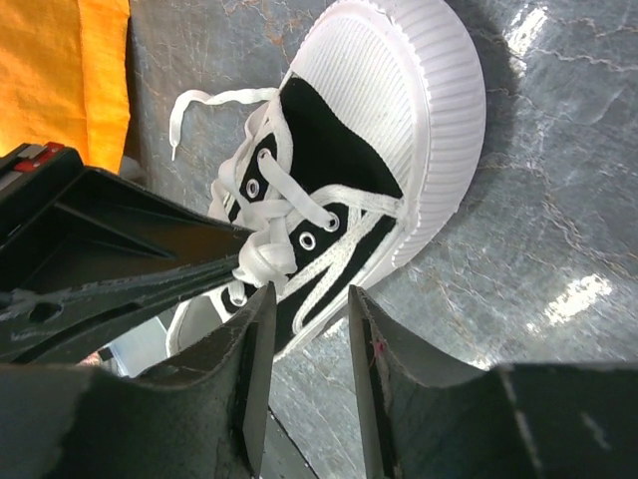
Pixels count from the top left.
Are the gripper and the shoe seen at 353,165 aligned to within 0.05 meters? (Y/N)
Y
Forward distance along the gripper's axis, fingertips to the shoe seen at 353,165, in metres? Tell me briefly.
The shoe seen at 353,165: 0.045 meters.
